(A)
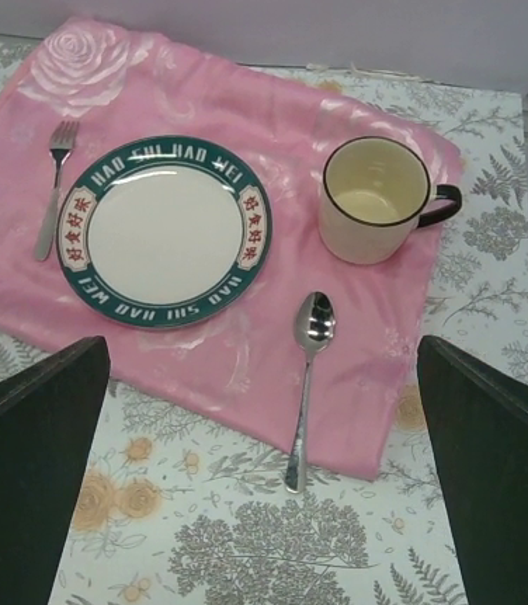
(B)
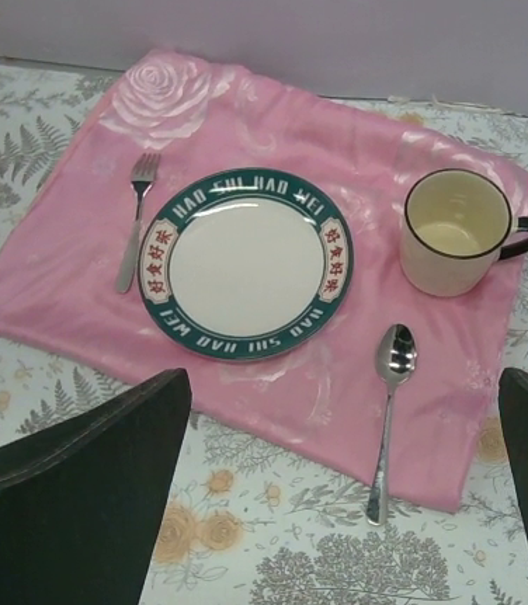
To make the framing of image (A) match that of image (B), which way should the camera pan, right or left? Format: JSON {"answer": "left"}
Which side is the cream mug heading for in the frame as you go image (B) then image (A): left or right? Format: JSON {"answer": "left"}
